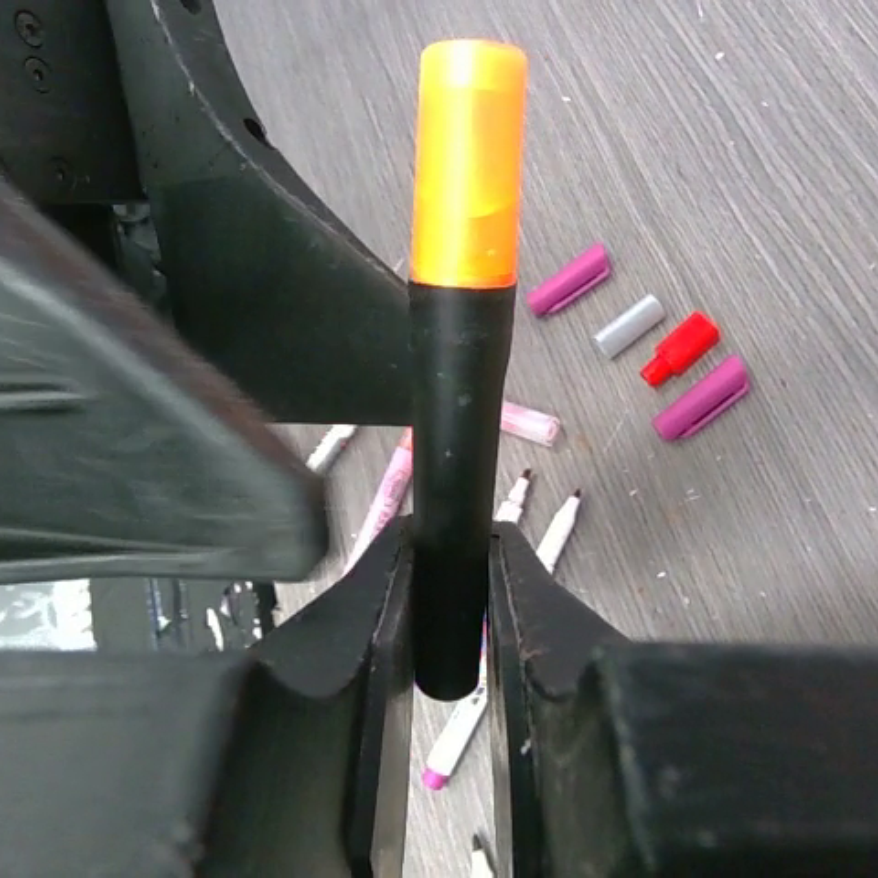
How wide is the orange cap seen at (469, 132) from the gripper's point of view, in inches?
0.6 in
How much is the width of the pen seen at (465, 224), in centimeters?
1.4 cm
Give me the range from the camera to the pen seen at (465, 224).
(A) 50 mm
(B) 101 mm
(B) 101 mm
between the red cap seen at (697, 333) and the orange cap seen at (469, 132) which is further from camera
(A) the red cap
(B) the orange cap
(A) the red cap
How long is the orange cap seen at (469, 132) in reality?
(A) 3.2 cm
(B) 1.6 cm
(A) 3.2 cm
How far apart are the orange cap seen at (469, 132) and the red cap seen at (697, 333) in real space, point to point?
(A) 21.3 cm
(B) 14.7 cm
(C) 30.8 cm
(A) 21.3 cm
